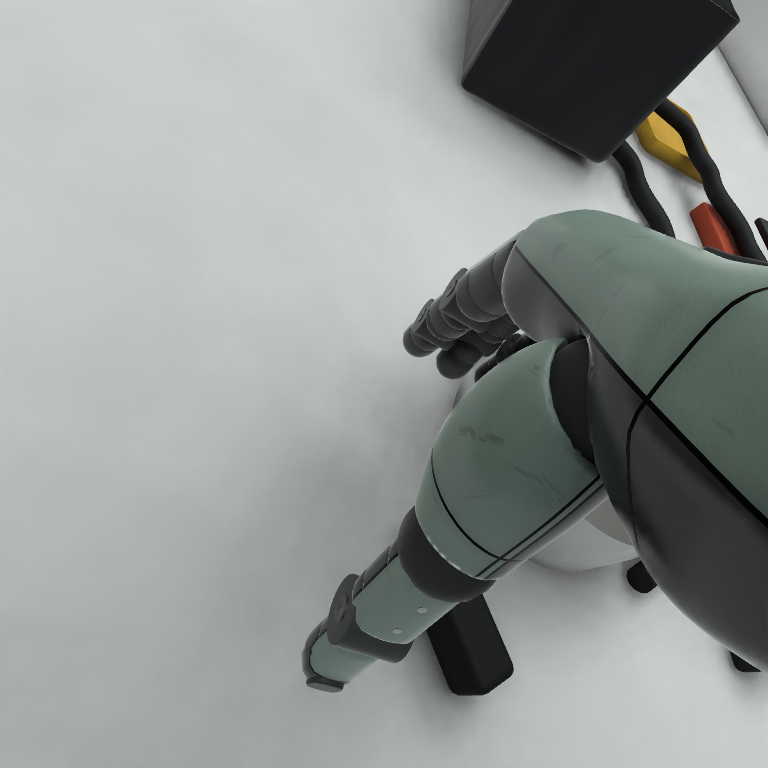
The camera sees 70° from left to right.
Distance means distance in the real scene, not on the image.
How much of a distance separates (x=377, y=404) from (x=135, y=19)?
0.240 metres

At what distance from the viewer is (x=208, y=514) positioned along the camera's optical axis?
0.646 feet

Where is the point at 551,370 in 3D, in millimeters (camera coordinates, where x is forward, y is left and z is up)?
(90, -27, 2)

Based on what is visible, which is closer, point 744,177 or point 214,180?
point 214,180

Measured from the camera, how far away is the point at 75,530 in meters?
0.175

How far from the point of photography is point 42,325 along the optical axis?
0.647ft

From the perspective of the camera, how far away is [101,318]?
20.9 centimetres

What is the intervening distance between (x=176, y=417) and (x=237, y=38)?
246 mm

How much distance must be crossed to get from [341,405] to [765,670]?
196 mm

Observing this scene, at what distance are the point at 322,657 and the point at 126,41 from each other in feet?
0.992

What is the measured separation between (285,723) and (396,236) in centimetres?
24.2

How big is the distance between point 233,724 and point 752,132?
1.035 m

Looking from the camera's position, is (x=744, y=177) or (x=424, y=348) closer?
(x=424, y=348)

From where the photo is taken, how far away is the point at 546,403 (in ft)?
0.284

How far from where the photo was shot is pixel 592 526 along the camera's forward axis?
0.226 meters

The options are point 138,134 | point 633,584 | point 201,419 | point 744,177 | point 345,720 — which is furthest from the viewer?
point 744,177

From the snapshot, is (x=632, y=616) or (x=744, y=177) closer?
(x=632, y=616)

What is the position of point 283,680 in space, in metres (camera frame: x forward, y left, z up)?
(0.185, 0.034, -0.099)

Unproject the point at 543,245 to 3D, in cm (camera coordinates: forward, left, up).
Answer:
(11.6, -3.3, 2.9)

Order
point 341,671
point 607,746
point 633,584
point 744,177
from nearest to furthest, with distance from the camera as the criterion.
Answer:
point 341,671
point 607,746
point 633,584
point 744,177

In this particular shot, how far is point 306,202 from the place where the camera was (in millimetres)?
292

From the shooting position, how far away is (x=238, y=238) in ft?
0.849

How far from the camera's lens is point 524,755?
8.49 inches
